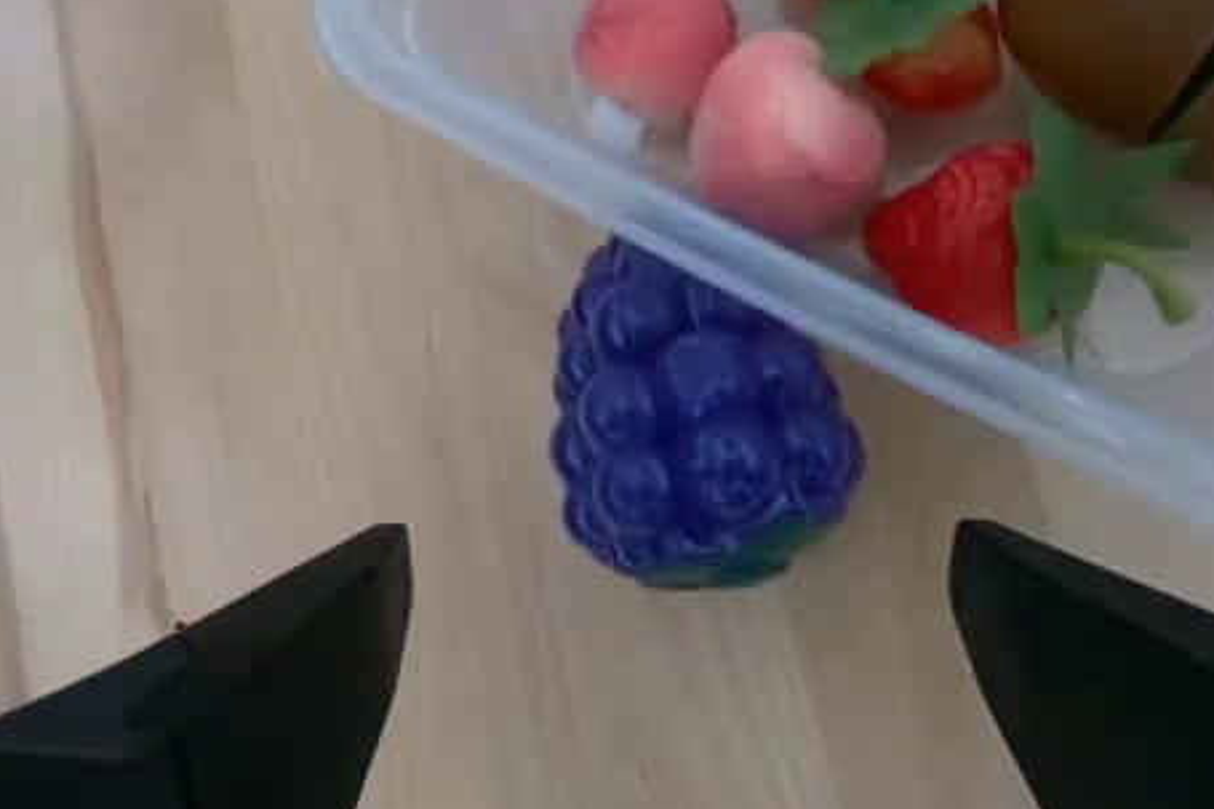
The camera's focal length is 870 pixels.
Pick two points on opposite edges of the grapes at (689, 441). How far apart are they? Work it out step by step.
Real span ≈ 4.9 cm
Edges: (555, 370), (835, 519)
Apparent span = √((835 − 555)² + (519 − 370)²) = 317 px
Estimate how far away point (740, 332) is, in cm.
12.7
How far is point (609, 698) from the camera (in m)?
0.17
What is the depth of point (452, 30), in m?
0.19
